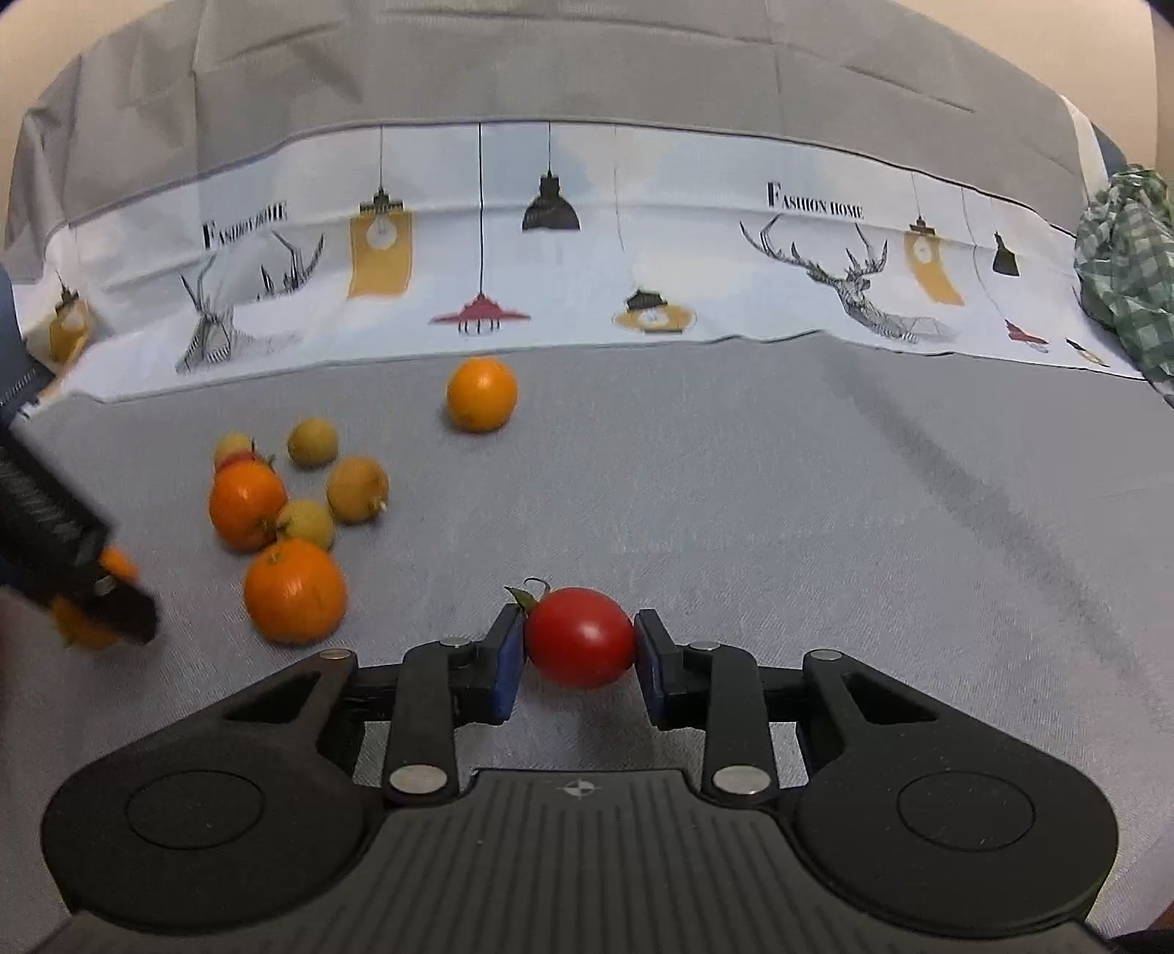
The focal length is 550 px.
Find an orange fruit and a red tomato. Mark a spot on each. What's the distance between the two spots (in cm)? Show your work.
Orange fruit: at (295, 591), depth ≈ 16.5 cm
Red tomato: at (580, 641), depth ≈ 12.7 cm
Offset across the image ≈ 9.6 cm
Depth offset = 16.5 - 12.7 = 3.8 cm
Total distance = √(offset across the image² + depth offset²) = √(9.6² + 3.8²) = 10.3 cm
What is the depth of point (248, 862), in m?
0.04
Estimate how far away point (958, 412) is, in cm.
31.0
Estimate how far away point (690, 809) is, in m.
0.05
